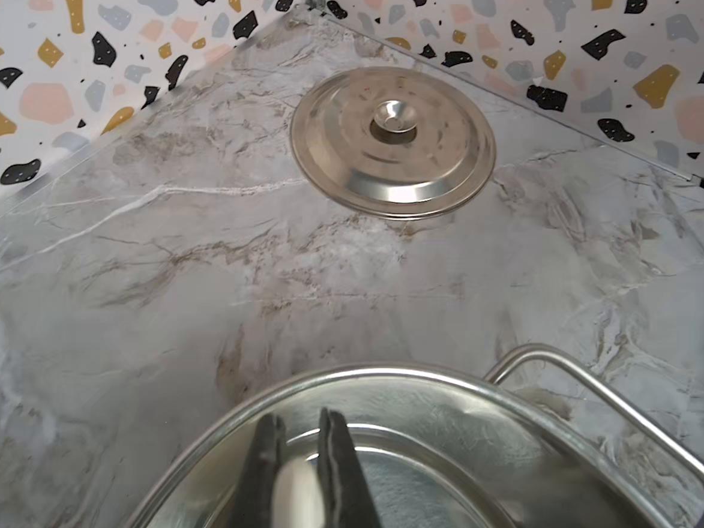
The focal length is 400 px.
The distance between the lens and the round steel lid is 0.498 m.
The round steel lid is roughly 0.259 m across.
